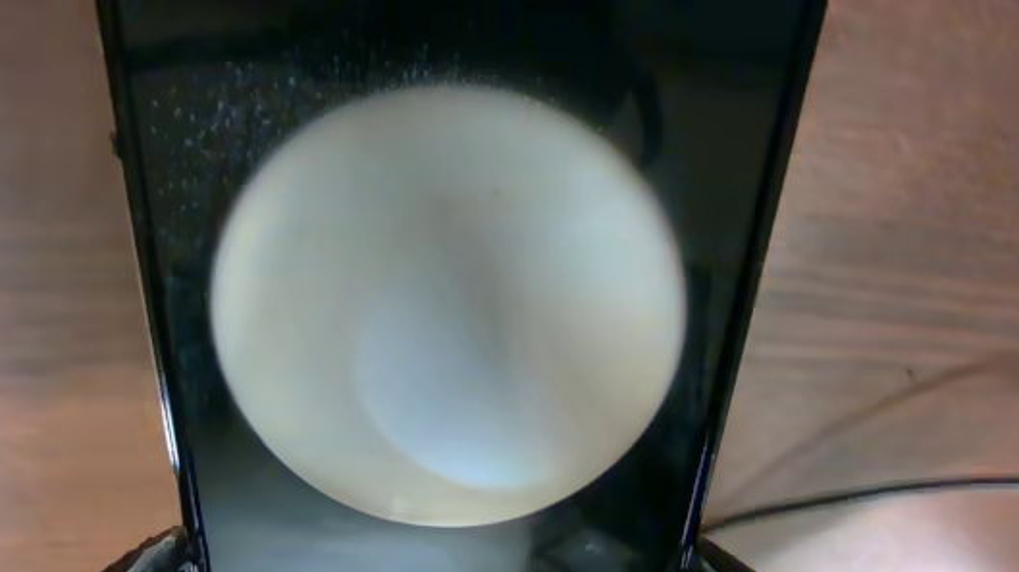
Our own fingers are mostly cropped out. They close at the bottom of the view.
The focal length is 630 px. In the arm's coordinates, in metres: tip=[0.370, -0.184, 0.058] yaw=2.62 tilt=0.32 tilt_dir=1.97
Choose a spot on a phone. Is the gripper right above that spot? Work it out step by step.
Phone: pixel (447, 347)
Spot straight below the gripper: (441, 569)
Offset right in the picture: about 0.002 m
Offset up in the picture: about 0.038 m
Picture right, in the arm's axes = (cos(yaw), sin(yaw)) = (cos(2.62), sin(2.62)) = (-0.867, 0.498)
Picture up, in the arm's axes = (-sin(yaw), cos(yaw)) = (-0.498, -0.867)
Move = offset right * picture right + offset up * picture up = 0.002 * (-0.867, 0.498) + 0.038 * (-0.498, -0.867) = (-0.021, -0.032) m
Target = tip + move = (0.370, -0.184) + (-0.021, -0.032) = (0.349, -0.216) m
Length of the move = sqrt((-0.021)^2 + (-0.032)^2) = 0.038 m
Lined up (within 0.02 m)? 0.038 >= 0.02, so no
